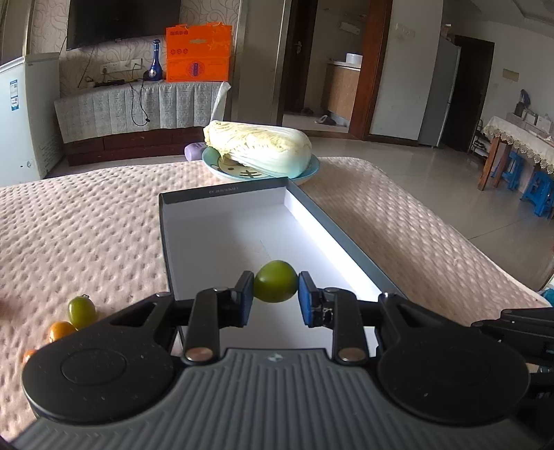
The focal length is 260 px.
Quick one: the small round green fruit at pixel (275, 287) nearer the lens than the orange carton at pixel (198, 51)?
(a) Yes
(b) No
(a) Yes
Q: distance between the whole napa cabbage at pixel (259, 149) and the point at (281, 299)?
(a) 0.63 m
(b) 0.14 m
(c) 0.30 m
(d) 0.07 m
(c) 0.30 m
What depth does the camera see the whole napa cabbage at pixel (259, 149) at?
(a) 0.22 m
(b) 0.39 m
(b) 0.39 m
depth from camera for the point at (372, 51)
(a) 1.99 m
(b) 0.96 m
(a) 1.99 m
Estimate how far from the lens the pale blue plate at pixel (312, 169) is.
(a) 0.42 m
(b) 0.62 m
(a) 0.42 m
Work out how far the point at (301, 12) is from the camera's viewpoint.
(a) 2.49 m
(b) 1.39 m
(a) 2.49 m
